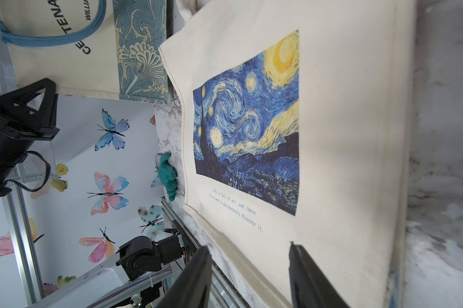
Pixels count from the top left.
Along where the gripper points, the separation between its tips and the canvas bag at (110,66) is three hundred seventeen millimetres.
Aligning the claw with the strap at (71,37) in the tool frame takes two hundred ninety-eight millimetres left and one hundred twenty-three millimetres up.
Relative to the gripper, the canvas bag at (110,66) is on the left.
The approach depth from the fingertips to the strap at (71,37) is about two hundred eighty-five millimetres.
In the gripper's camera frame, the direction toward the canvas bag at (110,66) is up.
